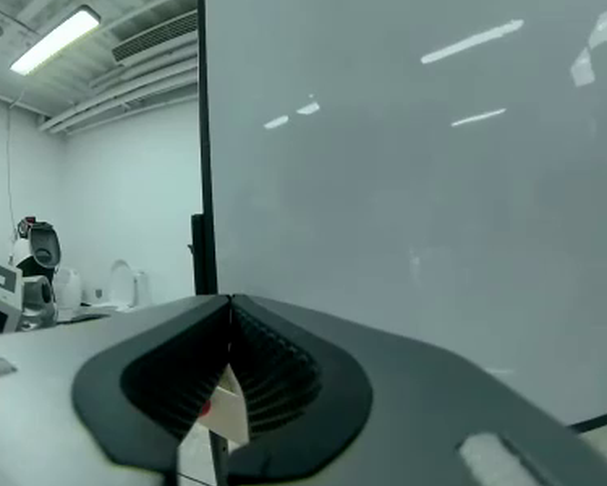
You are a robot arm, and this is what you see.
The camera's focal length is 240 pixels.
Compare the depth of the spot at pixel <250, 235> and the spot at pixel <386, 149>; which is closer to the camera? Answer in a sentence.
In the comparison between the spot at pixel <250, 235> and the spot at pixel <386, 149>, the closer to the camera is the spot at pixel <386, 149>.
Is the spot at pixel <347, 328> less than 9 in out from the lens? True or false?
True.
How far away does the spot at pixel <8, 230> sit from the point where this was shot? Roughly is fine. Answer in a sentence.
In this image, the depth of the spot at pixel <8, 230> is roughly 66 in.
